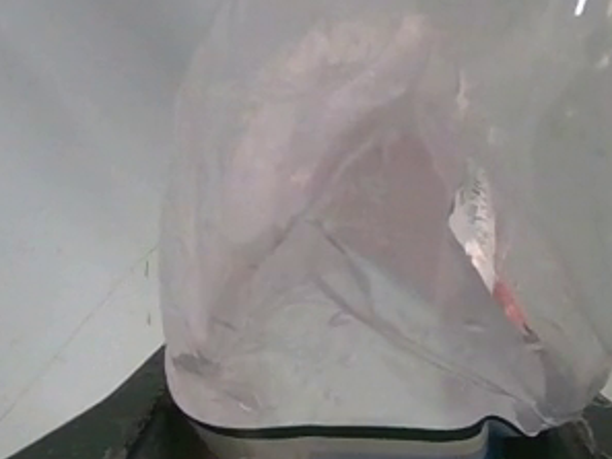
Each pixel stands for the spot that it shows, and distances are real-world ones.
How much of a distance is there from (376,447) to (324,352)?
0.014 m

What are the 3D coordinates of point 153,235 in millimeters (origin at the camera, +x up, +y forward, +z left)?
(-3, 344, 57)

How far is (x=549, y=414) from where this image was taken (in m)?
0.103

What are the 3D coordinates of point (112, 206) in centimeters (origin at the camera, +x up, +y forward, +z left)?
(0.9, 35.1, 7.4)

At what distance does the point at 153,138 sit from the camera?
0.353 metres

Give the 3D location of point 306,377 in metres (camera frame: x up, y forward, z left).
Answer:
(-0.019, 0.111, 0.000)

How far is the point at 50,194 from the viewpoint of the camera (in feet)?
1.177

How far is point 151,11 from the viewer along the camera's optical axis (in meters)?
0.366

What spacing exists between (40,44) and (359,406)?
0.305m

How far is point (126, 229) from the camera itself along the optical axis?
1.141 ft

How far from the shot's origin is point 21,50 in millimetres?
376

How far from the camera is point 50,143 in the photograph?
0.364 m

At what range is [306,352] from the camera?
0.364 ft

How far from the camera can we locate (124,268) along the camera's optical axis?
34.5 cm
